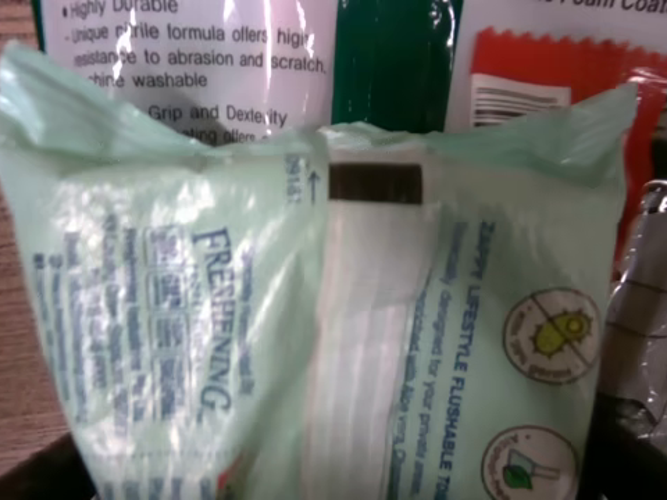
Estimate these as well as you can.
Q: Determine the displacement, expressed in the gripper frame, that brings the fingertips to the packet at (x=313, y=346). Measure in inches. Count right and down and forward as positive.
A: -0.1, -1.4, -1.0
